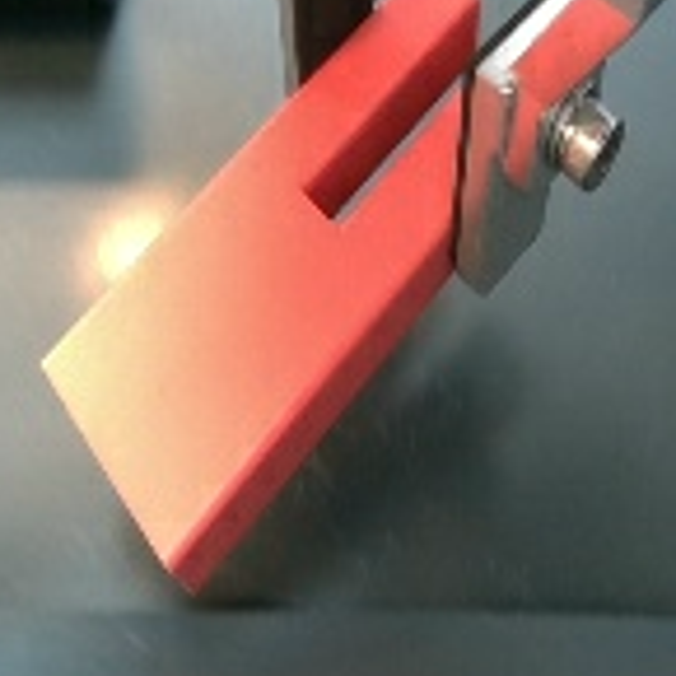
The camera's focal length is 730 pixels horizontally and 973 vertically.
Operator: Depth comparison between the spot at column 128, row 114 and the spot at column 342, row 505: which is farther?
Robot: spot at column 128, row 114
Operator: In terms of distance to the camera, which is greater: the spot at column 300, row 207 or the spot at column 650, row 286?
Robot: spot at column 650, row 286
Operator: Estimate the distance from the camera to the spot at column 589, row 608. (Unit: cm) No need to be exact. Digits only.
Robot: 15
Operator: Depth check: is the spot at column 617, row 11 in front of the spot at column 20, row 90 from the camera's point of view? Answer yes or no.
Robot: yes
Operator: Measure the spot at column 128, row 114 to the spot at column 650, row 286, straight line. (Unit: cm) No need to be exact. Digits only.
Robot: 15
